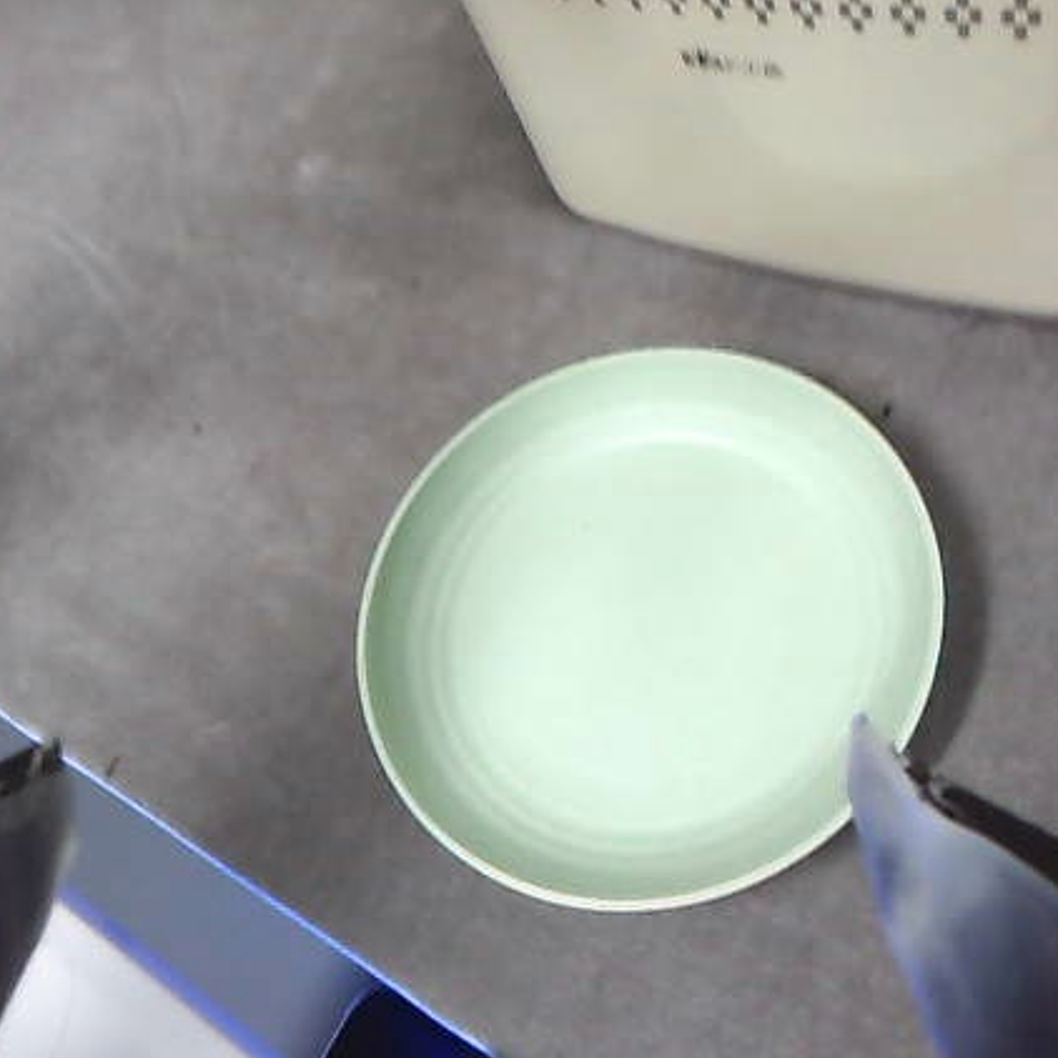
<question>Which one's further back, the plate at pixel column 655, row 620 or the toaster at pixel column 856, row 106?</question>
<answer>My answer is the plate.</answer>
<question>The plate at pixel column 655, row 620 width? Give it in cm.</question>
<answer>Somewhere near 19.6 cm.</answer>
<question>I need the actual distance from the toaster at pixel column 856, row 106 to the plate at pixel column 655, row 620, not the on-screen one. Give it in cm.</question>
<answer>They're about 17.3 cm apart.</answer>
